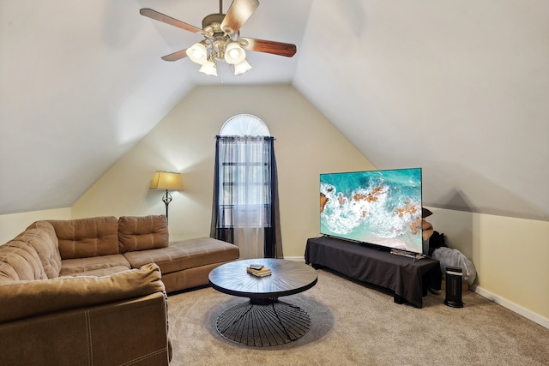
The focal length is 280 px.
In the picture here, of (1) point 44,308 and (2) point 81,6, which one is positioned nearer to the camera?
(1) point 44,308

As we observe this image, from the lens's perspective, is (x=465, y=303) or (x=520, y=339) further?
(x=465, y=303)

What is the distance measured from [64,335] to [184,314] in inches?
68.6

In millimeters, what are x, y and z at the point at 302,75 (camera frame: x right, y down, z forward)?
(413, -1587, 4121)

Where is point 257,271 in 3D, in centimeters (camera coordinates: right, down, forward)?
(-15, 82, 258)

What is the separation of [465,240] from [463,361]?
5.71ft

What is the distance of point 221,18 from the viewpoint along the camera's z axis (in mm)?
2006

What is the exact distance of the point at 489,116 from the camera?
85.7 inches

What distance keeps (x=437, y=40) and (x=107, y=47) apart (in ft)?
8.85

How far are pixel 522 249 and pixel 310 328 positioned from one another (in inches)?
85.8

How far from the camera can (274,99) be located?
475 centimetres

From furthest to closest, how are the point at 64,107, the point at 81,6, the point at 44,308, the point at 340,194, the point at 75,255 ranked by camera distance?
the point at 340,194 → the point at 75,255 → the point at 64,107 → the point at 81,6 → the point at 44,308

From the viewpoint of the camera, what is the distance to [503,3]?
155cm

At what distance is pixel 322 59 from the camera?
10.9ft

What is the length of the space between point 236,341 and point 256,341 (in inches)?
6.3

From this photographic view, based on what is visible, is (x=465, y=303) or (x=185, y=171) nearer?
(x=465, y=303)

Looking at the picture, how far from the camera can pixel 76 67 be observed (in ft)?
7.63

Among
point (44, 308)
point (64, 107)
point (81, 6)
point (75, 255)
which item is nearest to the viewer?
point (44, 308)

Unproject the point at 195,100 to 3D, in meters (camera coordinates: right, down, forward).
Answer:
(-1.33, -1.38, 4.65)

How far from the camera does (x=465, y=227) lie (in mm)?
3330

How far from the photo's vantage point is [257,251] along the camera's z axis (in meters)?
4.62

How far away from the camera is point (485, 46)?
5.96 ft

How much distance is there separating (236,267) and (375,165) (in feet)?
9.98
